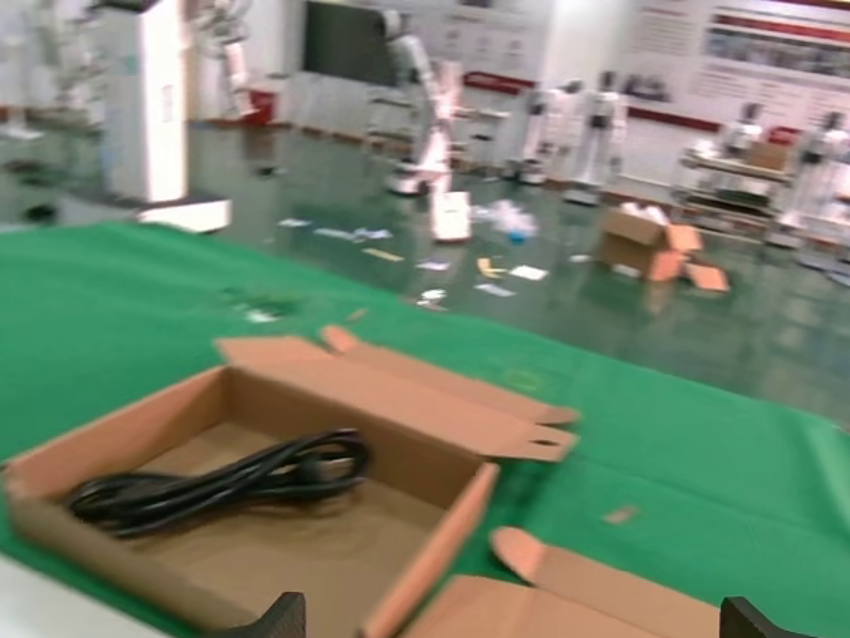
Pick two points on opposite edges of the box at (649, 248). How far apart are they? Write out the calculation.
Real span ~ 63.0 cm
Edges: (602, 238), (686, 257)
Span in the image = sqrt((686 - 602)**2 + (257 - 238)**2) = 86 px
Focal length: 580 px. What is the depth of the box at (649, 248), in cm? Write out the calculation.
Distance = focal length * real span / span in the image = 580 * 63.0 / 86 = 424.9 cm
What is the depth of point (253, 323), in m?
0.69
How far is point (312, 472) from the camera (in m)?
0.40
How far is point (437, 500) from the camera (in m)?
0.45
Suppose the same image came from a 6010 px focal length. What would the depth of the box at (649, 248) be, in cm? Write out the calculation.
Distance = focal length * real span / span in the image = 6010 * 63.0 / 86 = 4402.7 cm
